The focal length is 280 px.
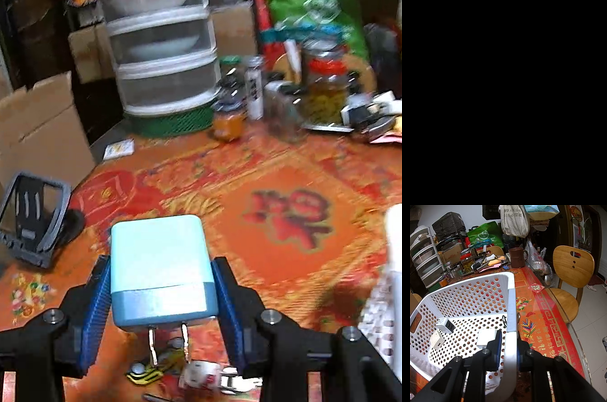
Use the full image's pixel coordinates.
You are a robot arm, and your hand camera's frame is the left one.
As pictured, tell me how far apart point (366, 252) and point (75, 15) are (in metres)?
1.30

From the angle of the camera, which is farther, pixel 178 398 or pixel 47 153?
pixel 47 153

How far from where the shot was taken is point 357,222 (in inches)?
13.51

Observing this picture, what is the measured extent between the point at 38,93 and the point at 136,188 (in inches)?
9.16

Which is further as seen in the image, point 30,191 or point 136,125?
point 136,125

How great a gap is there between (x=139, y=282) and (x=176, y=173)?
40.0cm

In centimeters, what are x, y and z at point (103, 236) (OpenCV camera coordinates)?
(-14.0, 5.2, 37.7)

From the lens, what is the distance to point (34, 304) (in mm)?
284

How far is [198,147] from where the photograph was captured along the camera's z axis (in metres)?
0.56

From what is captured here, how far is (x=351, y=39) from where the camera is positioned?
821 mm

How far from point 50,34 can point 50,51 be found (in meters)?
0.08

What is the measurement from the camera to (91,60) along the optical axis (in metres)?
0.97

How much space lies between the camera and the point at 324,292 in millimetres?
271

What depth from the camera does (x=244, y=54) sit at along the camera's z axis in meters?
0.89

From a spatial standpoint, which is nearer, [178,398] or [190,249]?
[190,249]

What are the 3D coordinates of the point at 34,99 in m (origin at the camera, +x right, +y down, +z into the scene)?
(-0.256, -0.161, 0.354)

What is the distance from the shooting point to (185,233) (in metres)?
0.12

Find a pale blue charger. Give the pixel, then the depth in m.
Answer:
(158, 268), 0.105 m
